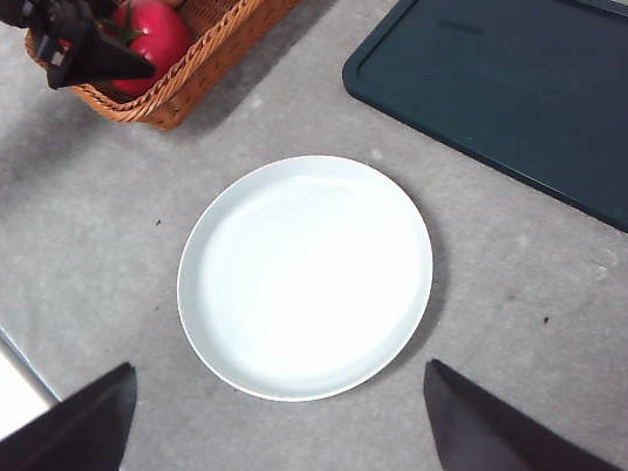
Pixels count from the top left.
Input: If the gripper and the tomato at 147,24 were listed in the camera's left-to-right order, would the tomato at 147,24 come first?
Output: Yes.
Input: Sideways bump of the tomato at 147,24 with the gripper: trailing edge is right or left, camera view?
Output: Right.
